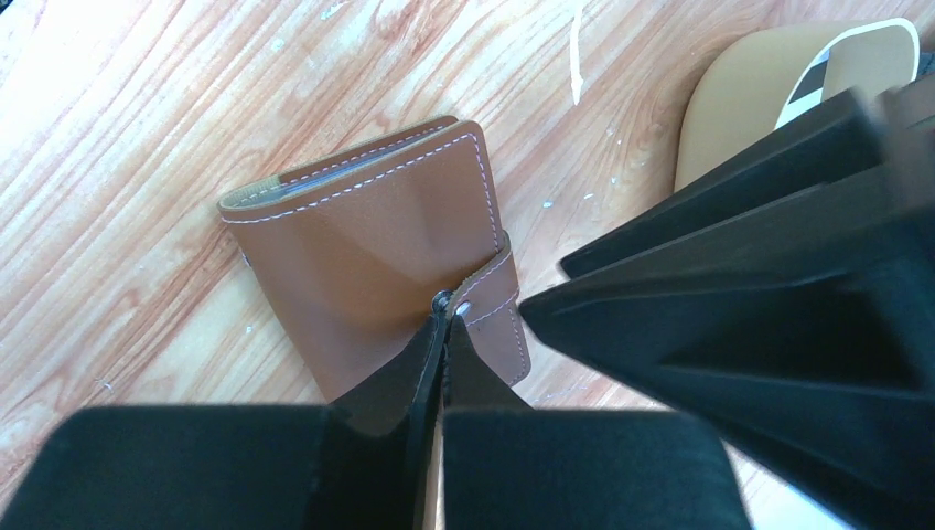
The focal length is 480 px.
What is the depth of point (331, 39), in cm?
12.6
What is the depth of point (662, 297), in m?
0.093
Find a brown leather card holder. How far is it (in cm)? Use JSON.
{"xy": [368, 231], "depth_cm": 12.8}
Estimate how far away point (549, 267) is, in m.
0.203
